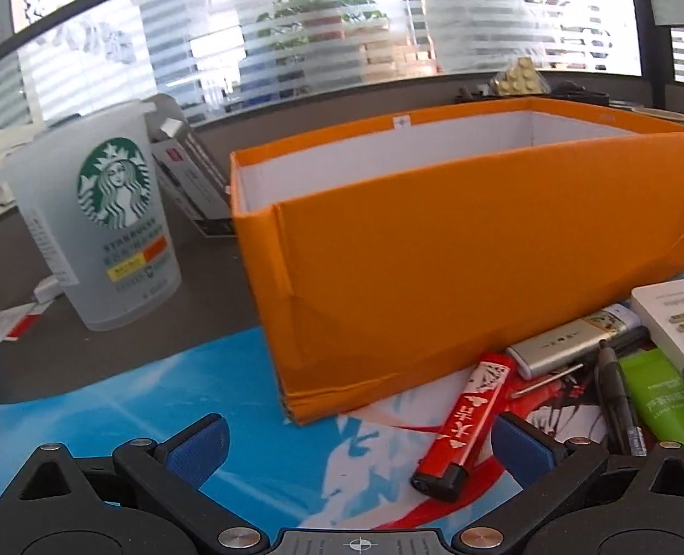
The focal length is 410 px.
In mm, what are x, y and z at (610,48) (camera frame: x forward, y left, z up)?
(485, -420, 384)

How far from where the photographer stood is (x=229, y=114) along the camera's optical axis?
0.445 metres

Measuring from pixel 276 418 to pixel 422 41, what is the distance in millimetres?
470

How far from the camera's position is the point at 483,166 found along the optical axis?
6.01 inches

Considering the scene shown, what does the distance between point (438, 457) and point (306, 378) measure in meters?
0.065

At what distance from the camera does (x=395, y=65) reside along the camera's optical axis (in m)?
0.462

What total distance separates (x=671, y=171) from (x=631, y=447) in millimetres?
165

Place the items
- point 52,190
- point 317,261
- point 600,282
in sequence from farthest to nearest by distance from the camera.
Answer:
point 52,190
point 600,282
point 317,261

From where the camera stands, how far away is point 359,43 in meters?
0.444

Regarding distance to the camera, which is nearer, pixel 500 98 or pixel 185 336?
pixel 185 336

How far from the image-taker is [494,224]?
6.44 inches

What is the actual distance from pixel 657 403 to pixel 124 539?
191mm

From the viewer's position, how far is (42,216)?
26.6 centimetres

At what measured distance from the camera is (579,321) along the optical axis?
0.640 feet

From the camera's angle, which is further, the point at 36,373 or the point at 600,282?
the point at 36,373

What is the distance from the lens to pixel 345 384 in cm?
18.1

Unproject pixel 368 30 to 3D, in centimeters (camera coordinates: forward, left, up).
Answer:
(43.8, -2.7, 30.3)

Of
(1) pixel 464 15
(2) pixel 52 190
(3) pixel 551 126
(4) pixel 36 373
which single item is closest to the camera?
(2) pixel 52 190

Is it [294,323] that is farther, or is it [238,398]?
[238,398]

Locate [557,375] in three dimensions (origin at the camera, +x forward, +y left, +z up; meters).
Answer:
(0.174, -0.103, -0.046)

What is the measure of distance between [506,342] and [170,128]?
13.00 inches

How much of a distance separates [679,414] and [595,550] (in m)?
0.129

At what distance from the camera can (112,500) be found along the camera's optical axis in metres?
0.078
